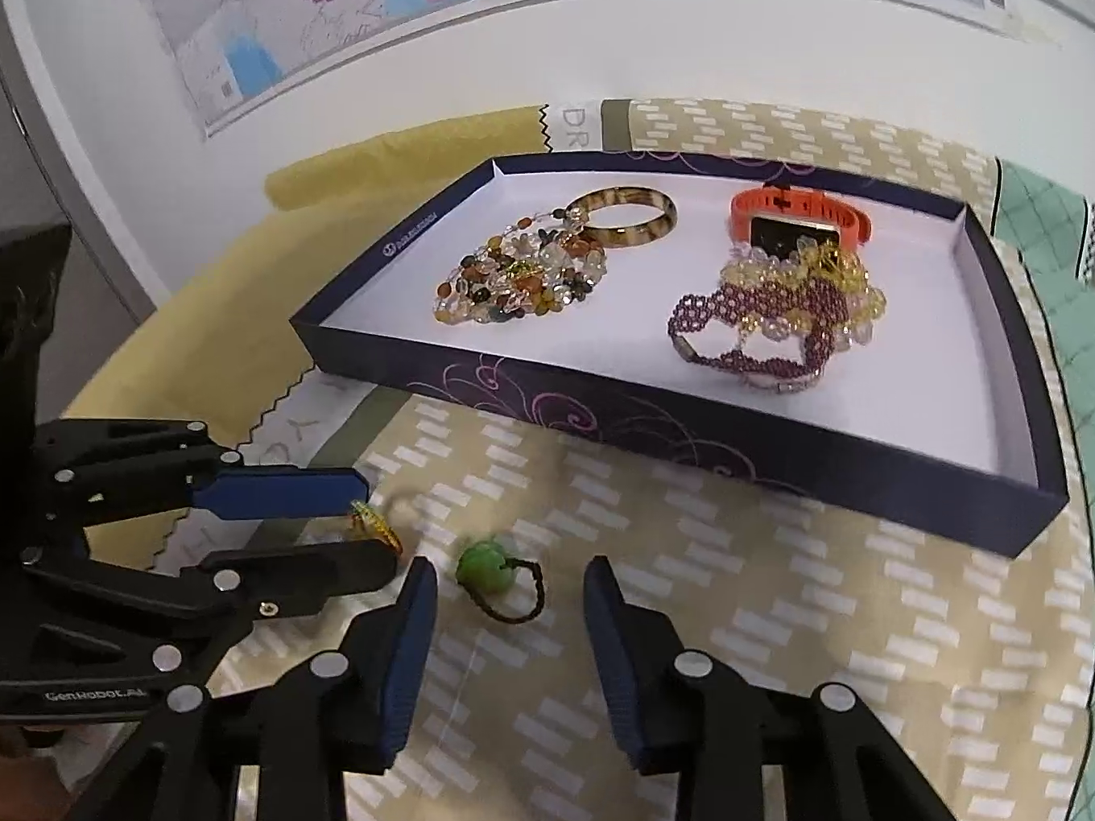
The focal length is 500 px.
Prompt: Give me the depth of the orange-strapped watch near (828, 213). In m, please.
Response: 0.193 meters

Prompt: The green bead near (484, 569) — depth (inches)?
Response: 5.1 inches

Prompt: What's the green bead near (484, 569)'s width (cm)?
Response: 1.6 centimeters

